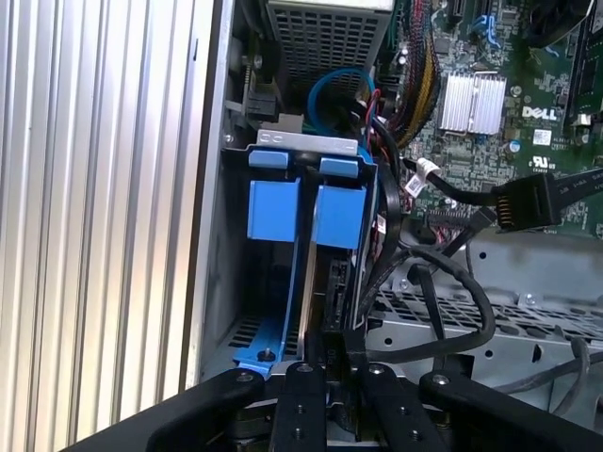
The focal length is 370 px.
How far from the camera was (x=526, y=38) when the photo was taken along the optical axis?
0.27 m

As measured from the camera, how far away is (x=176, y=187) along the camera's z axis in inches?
12.69

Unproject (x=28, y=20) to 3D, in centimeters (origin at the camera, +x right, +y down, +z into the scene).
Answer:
(-23.4, -18.0, 31.6)

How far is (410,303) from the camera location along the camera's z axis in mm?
273

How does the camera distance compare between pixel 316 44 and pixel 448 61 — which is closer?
pixel 316 44

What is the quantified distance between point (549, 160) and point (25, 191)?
1.438ft

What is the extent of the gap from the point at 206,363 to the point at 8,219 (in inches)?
10.59

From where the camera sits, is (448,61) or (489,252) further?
(489,252)

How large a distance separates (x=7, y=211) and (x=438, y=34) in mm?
392

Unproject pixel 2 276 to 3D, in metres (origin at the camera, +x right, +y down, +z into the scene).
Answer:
(-0.269, 0.042, 0.331)

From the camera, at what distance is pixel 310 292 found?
0.17 m

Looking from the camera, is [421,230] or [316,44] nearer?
[316,44]

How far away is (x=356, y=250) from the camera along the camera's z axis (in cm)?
16.9

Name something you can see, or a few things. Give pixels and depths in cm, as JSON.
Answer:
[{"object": "black flat connector", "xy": [523, 201], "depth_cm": 9.9}]

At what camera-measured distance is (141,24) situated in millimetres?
314

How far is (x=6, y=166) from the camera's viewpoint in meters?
0.32

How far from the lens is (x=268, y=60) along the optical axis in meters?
0.18

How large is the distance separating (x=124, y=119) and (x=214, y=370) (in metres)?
0.24
